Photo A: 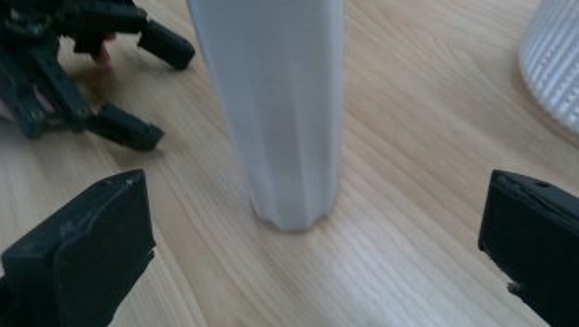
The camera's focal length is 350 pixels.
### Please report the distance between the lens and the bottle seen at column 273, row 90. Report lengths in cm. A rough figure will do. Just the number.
12

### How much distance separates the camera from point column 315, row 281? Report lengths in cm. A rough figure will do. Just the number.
17

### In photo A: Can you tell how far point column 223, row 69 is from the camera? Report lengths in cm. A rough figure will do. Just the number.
11

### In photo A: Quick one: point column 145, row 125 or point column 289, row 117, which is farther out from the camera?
point column 145, row 125

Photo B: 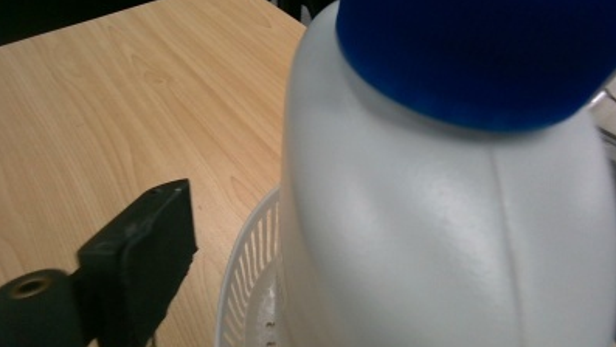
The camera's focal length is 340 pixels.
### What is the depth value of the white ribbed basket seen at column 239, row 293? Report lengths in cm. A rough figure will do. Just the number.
17

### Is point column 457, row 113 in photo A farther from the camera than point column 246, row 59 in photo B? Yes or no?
No.

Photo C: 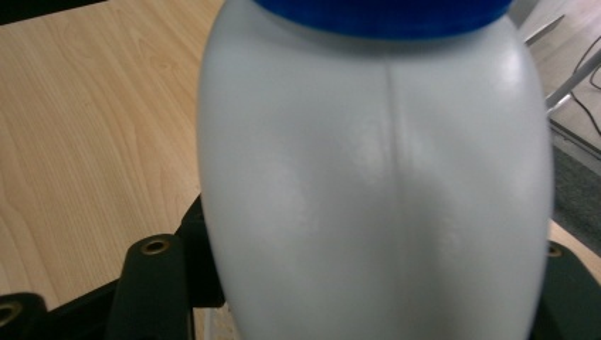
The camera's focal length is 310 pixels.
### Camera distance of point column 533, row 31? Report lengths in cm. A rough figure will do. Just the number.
144

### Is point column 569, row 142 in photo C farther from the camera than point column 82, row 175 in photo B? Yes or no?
Yes.

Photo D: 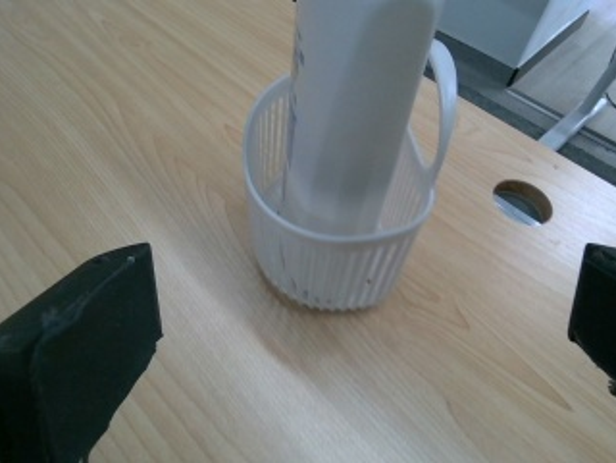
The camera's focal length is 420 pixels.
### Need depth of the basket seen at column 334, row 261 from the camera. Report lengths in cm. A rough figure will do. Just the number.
22

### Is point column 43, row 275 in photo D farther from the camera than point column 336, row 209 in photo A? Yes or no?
Yes.

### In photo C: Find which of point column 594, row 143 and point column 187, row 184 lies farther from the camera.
point column 594, row 143

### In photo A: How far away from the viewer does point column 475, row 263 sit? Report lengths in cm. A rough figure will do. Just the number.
17

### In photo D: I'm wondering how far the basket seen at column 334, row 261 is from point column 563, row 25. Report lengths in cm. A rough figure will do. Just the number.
191

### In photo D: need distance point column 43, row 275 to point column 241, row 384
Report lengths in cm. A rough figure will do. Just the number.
15

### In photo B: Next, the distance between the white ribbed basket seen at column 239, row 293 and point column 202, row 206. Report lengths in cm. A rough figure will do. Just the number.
12

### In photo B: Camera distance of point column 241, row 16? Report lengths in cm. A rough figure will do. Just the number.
45

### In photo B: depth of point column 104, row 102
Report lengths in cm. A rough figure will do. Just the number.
34

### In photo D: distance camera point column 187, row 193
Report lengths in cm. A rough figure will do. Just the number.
32

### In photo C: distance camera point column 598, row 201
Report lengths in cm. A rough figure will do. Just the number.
109

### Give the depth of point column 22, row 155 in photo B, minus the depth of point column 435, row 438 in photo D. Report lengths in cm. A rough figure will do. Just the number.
6

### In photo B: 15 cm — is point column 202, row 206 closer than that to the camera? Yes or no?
No.

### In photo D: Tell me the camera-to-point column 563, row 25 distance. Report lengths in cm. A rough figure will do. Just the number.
161

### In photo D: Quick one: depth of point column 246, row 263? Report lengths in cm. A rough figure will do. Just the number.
29

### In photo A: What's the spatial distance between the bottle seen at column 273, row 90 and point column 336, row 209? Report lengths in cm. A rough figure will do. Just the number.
10

